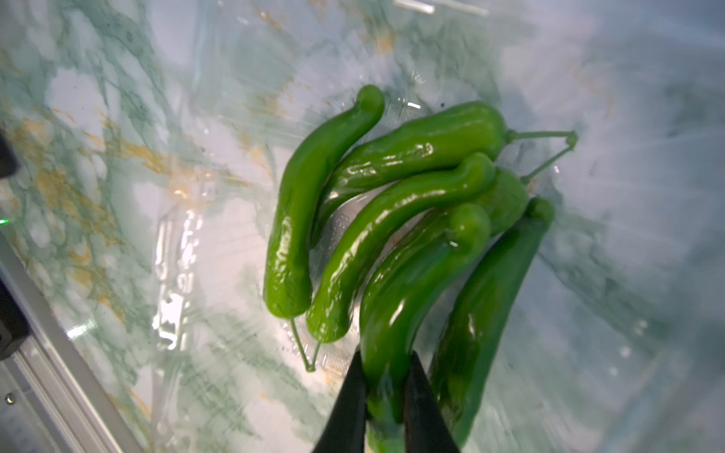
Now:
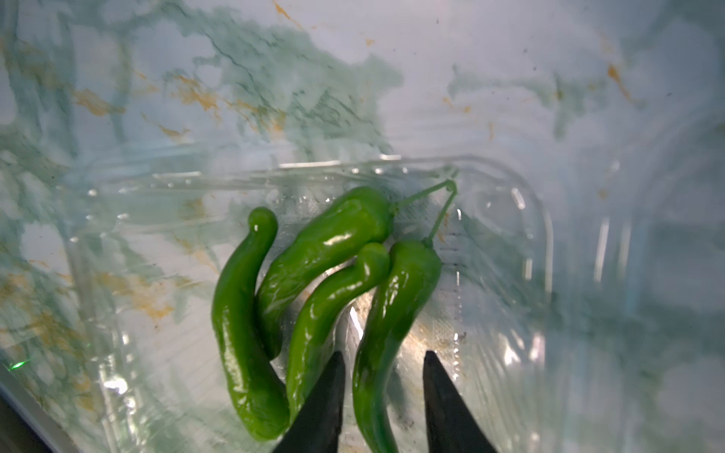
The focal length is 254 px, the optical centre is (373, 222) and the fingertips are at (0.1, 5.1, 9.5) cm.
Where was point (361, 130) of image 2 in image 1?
[476, 71]
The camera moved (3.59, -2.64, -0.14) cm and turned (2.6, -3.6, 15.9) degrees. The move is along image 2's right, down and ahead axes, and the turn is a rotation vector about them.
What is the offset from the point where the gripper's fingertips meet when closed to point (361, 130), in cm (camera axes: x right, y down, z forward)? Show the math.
In image 1: (476, 71)
Lens distortion: small
Without the rotation = (476, 71) rotated by (-2.6, 3.6, -15.9) degrees = (448, 59)
Shift in x = 448 - 361 = 87 px
Pixels from centre = 448 - 373 = 75 px
Depth = (focal length · move right - pixels from centre · move ahead) / shift = (254 · 3.59 - 75 · (-0.14)) / 87 = (911.86 - (-10.5)) / 87 = 922.36 / 87 = 10.6 cm
Right of the camera ≈ -0.5 cm
Down from the camera ≈ -3.6 cm
Offset = (right, down, depth) - fingertips = (-0.5, -3.6, 10.6) - (0.1, 5.1, 9.5) = (-0.6, -8.7, 1.1) cm
Between the fingers? no
